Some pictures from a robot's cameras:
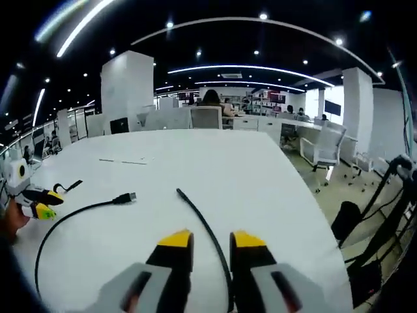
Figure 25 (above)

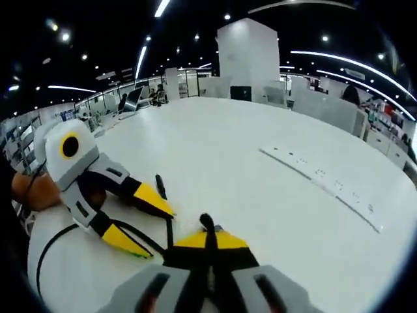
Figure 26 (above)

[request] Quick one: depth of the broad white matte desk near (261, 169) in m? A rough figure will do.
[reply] 0.21
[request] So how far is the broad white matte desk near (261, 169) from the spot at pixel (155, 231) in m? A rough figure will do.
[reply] 0.18
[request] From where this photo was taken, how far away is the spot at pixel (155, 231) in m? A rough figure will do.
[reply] 0.13
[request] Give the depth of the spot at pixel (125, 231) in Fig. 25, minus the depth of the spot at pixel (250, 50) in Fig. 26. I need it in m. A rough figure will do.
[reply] -1.68
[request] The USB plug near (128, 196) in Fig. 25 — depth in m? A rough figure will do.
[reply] 0.22
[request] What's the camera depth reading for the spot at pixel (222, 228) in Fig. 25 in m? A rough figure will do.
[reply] 0.18
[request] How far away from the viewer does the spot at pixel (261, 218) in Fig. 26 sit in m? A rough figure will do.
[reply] 0.14
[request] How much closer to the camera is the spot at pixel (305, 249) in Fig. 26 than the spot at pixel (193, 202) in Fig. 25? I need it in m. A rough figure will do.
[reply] 0.14
